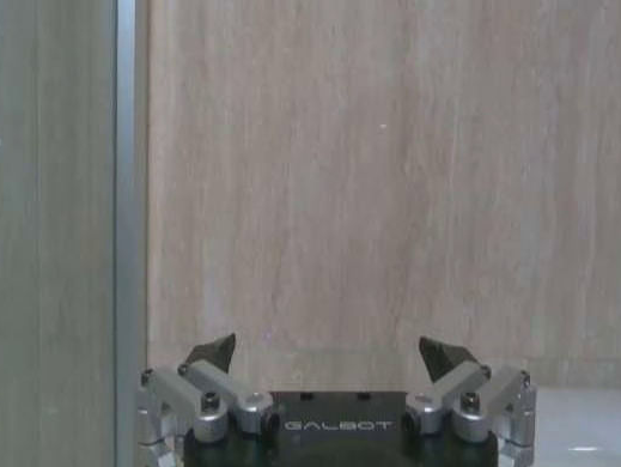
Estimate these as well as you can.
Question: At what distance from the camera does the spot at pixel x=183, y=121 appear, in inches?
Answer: 21.7 inches

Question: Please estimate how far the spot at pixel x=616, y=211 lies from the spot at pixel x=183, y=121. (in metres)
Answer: 0.657 metres

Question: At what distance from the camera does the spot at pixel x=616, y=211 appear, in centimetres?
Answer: 57.7 centimetres

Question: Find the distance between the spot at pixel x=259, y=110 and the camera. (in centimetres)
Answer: 55.2 centimetres

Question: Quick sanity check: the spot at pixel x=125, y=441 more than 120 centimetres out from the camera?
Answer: no

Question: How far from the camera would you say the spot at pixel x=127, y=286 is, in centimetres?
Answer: 52.1 centimetres

